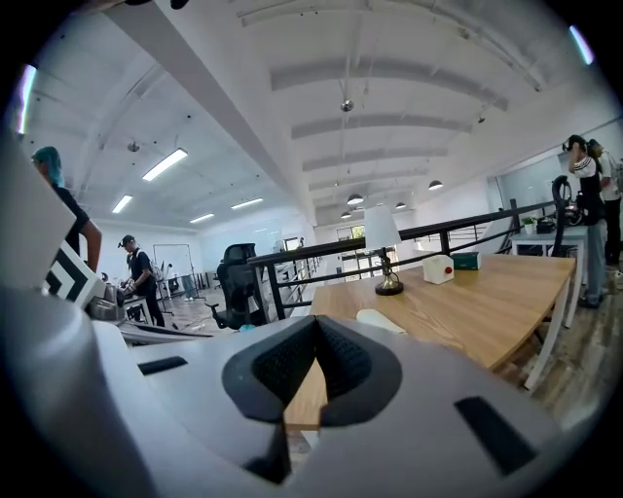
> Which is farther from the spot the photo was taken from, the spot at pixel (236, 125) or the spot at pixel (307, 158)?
the spot at pixel (307, 158)
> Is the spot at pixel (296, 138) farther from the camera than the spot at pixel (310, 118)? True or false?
true
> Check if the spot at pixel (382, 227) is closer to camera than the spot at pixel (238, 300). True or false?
true
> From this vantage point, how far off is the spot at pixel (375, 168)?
~588 cm
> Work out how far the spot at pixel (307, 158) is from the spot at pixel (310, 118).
~165 cm
